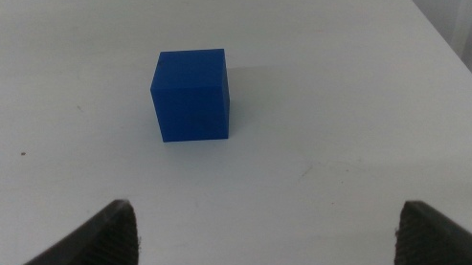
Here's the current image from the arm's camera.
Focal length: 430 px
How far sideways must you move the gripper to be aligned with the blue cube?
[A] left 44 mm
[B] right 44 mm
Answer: A
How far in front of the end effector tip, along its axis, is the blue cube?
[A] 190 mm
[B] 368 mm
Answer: A
